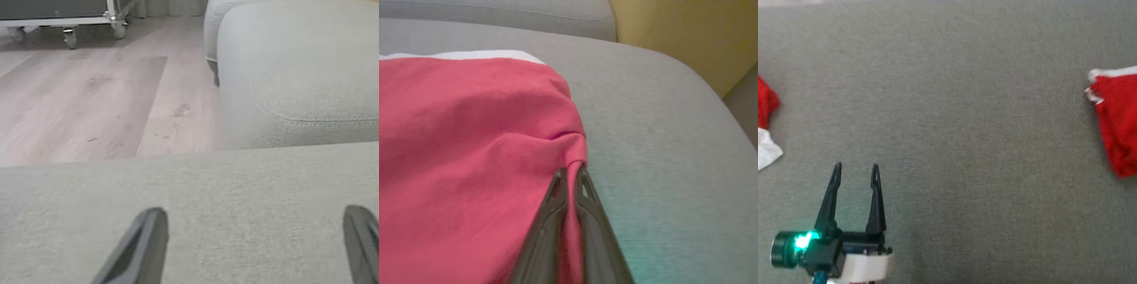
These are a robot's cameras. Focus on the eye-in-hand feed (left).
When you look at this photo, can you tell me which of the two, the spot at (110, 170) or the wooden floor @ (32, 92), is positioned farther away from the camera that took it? wooden floor @ (32, 92)
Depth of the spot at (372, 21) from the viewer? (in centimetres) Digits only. 101.4
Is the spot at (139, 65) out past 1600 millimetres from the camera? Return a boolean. true
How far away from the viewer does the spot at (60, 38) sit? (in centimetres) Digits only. 293.5
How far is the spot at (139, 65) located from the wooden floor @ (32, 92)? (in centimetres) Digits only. 52.7
